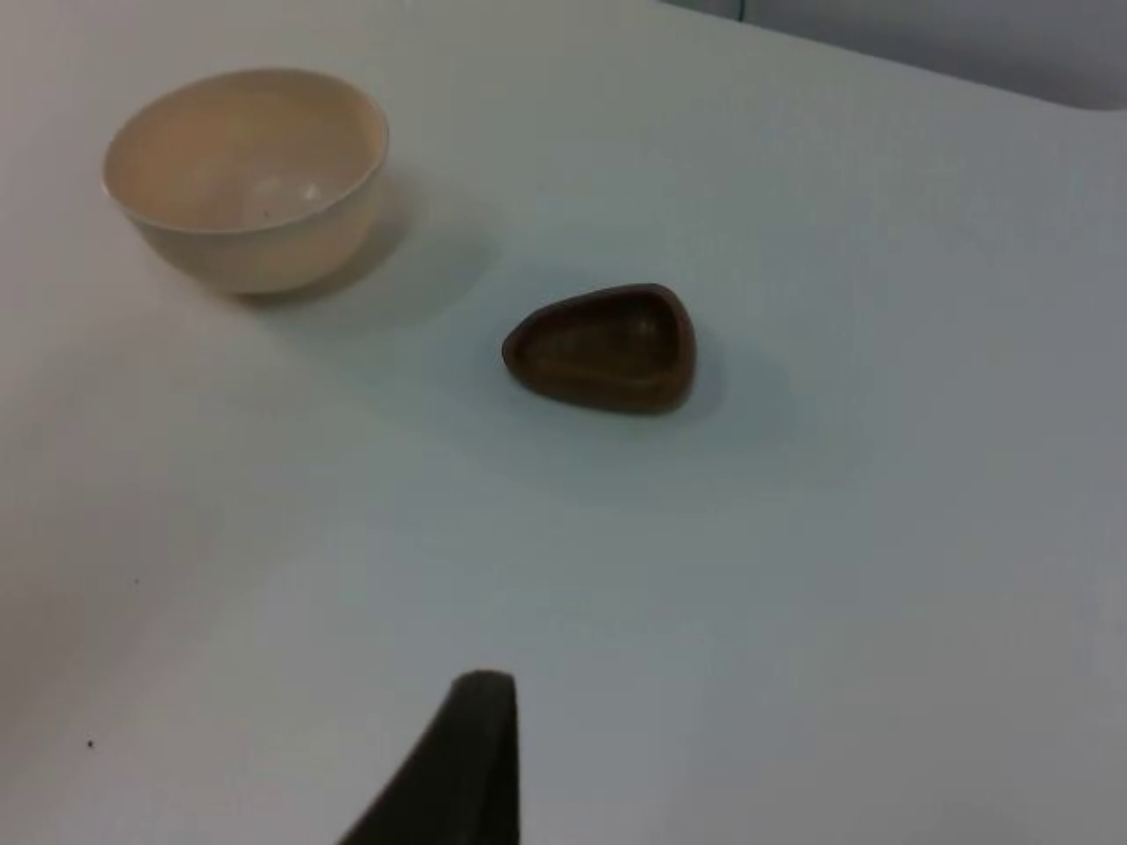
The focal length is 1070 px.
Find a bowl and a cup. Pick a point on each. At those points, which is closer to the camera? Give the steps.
Bowl: pixel (249, 176), depth ≈ 62.8 cm
Cup: pixel (599, 345), depth ≈ 53.5 cm
Depths: 53.5 < 62.8
Closer to the camera: cup
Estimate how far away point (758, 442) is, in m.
0.51
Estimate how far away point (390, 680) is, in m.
0.43
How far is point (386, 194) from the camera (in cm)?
64.4
